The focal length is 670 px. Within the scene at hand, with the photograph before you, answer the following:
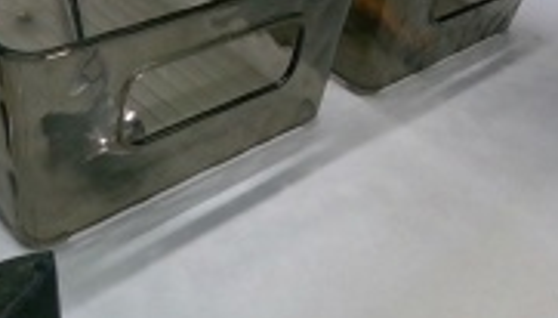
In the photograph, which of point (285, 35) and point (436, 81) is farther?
point (436, 81)

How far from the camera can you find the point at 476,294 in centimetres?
24.8

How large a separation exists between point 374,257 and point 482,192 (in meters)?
0.072

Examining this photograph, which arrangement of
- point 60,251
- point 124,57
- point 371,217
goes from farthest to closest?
point 371,217 > point 60,251 > point 124,57

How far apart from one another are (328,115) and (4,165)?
15.8 cm

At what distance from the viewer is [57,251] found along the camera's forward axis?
0.224m

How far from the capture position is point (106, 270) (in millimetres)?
222

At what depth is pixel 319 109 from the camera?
0.308 metres

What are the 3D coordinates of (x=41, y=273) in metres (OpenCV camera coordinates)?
(-0.033, 0.016, 0.090)

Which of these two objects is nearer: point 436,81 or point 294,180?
point 294,180

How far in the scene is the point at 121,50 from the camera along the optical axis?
0.196 m

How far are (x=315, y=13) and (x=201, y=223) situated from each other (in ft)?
0.294

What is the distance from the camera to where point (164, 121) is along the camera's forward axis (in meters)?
0.283

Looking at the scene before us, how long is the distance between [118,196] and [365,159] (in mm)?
115

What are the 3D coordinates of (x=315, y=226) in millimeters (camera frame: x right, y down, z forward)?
(14, 27, 259)

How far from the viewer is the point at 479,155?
31.8cm

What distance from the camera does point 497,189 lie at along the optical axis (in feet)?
0.988

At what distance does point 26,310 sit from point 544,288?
0.729 ft

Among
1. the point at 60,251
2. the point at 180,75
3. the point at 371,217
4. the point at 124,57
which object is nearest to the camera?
the point at 124,57

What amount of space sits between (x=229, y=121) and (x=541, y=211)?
5.62 inches

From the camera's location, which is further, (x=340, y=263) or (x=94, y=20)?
(x=94, y=20)

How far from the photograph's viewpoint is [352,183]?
28.4 centimetres

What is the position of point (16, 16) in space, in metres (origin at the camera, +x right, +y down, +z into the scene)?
(-0.127, -0.068, 0.329)
